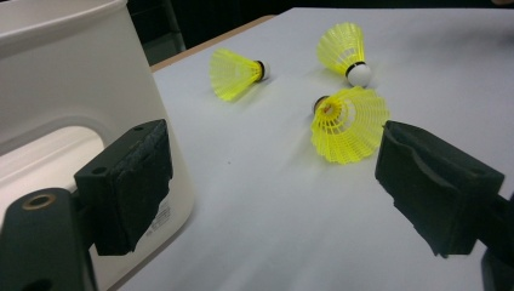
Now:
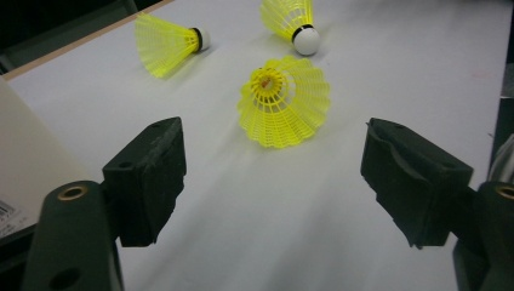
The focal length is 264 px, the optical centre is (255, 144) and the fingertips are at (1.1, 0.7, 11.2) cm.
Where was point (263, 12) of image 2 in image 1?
[320, 50]
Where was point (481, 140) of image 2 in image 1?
out of view
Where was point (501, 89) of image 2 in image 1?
out of view
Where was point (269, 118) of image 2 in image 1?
[331, 138]
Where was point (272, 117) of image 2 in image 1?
[333, 137]
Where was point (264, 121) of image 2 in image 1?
[328, 141]
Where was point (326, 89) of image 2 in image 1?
[386, 115]
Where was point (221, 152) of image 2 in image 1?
[288, 165]
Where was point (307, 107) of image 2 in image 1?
[366, 130]
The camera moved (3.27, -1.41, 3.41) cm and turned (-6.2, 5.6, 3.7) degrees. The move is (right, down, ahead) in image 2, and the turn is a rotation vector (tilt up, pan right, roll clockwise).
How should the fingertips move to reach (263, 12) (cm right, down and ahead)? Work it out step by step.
Same point in image 1: (320, 50)
Lens distortion: small
With the camera's turn undone = (320, 50) rotated by (6.2, -5.6, -3.7) degrees = (288, 15)
Parallax in x = 288 - 263 = 25 px
Pixels from centre = 288 - 255 = 33 px
Depth = (focal length * move right - pixels from centre * move ahead) / parallax = (264 * 3.27 - 33 * 3.41) / 25 = (863.28 - 112.53) / 25 = 750.75 / 25 = 30.0 cm
Right of the camera ≈ 0.9 cm
Down from the camera ≈ -15.2 cm
Offset = (right, down, depth) - fingertips = (0.9, -15.2, 30.0) - (1.1, 0.7, 11.2) = (-0.2, -15.9, 18.8) cm
Between the fingers? no
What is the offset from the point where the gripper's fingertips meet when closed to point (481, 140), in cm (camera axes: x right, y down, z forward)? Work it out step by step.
Same point in image 1: out of view, so can't triangulate
Depth ≈ 17.3 cm
Right of the camera ≈ 15.0 cm
Down from the camera ≈ -0.3 cm
Offset = (right, down, depth) - fingertips = (15.0, -0.3, 17.3) - (1.1, 0.7, 11.2) = (13.9, -1.0, 6.1) cm
Between the fingers? no
